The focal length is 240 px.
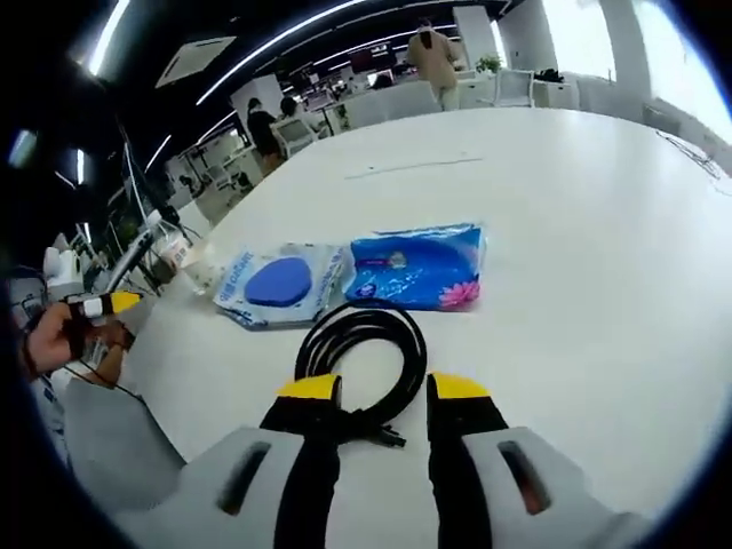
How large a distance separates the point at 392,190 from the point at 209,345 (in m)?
0.368

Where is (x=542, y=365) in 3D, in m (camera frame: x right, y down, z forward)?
(0.121, 0.071, 0.135)

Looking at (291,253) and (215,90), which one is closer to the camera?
(291,253)

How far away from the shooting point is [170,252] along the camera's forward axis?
30.7cm

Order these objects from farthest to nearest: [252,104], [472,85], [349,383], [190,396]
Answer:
[252,104], [472,85], [190,396], [349,383]

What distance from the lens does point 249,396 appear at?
189mm

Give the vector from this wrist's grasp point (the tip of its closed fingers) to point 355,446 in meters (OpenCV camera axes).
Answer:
(-0.026, 0.072, 0.010)

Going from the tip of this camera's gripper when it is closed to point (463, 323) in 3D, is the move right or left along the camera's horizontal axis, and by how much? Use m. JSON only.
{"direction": "right", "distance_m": 0.060}

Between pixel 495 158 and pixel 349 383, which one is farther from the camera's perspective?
pixel 495 158

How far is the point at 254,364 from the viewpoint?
217mm

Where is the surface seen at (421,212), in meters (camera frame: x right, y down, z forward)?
(0.061, -0.076, 0.317)

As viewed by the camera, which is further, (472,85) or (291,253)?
(472,85)

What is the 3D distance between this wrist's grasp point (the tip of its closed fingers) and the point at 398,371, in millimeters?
52

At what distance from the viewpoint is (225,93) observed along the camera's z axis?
327.9cm

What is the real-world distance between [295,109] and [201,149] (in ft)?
10.878

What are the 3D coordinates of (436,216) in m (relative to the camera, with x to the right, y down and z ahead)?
(0.077, -0.066, 0.299)

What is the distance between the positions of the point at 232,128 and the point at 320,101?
8.119ft

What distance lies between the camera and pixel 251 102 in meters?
2.635

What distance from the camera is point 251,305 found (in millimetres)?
278

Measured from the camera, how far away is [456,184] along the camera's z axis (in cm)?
34.5

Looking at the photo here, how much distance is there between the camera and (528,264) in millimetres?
201

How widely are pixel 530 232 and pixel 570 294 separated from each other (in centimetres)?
9.1

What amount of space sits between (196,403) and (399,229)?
1.116 feet

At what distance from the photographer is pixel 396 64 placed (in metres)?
2.336

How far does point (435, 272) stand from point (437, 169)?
26.0 cm

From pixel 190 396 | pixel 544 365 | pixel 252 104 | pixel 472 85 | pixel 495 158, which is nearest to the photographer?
pixel 544 365

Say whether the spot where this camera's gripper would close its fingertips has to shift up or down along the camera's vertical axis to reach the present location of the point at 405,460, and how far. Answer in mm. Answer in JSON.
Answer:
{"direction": "down", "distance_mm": 72}
